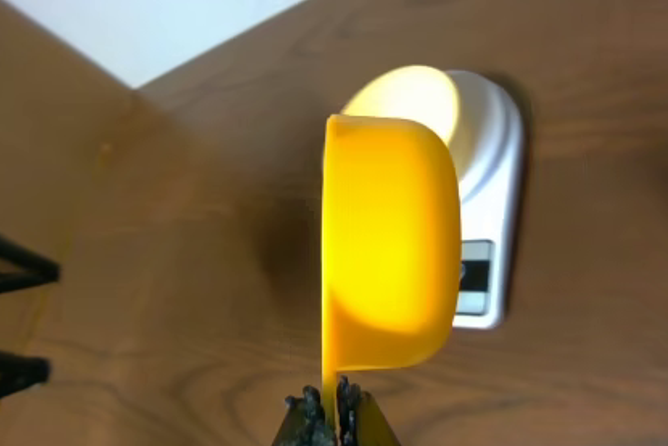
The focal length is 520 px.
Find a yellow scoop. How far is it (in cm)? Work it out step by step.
Pixel: (390, 173)
Opposite edges: (391, 119), (391, 367)
Apparent size = 367 - 119 = 248 px
Physical size: about 5.1 cm
Depth = focal length * physical size / apparent size = 520 * 5.1 / 248 = 10.7 cm
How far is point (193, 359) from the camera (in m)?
0.577
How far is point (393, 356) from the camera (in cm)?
10.2
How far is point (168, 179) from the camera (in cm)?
80.6
